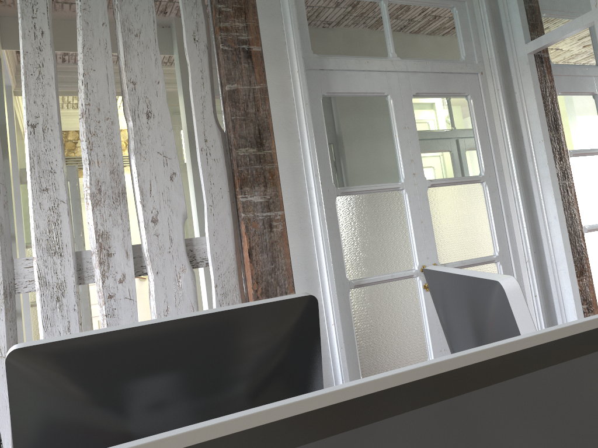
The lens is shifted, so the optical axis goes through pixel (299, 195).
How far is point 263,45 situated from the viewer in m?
2.19

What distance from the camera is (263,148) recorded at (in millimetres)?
2123

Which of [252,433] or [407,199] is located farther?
[407,199]

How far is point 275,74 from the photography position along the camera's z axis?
2197mm

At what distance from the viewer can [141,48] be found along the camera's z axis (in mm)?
2021

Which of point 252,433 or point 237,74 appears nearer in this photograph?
point 252,433

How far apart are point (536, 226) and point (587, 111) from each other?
0.92m

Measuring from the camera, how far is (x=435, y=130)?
259 centimetres

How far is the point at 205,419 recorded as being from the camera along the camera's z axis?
80 cm

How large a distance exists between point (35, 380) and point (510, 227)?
2.43 metres

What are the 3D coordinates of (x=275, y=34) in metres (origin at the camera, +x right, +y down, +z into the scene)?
(-0.10, -0.69, 2.23)

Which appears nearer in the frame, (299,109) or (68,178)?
(299,109)

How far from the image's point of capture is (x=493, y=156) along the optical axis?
8.85ft

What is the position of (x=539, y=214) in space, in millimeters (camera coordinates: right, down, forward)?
(1242, 103, 2673)

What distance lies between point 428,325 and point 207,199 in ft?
3.85

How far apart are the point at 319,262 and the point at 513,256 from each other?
1.13m

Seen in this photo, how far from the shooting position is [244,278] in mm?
2066

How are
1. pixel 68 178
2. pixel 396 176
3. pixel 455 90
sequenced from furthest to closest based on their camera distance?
pixel 68 178 > pixel 455 90 > pixel 396 176

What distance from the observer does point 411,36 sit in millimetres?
2620

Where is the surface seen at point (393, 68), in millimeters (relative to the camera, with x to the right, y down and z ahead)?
(457, -614, 2505)

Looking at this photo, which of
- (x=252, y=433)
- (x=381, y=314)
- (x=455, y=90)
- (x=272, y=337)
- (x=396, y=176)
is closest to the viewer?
(x=252, y=433)

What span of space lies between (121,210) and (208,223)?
12.8 inches

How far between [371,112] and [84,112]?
126cm
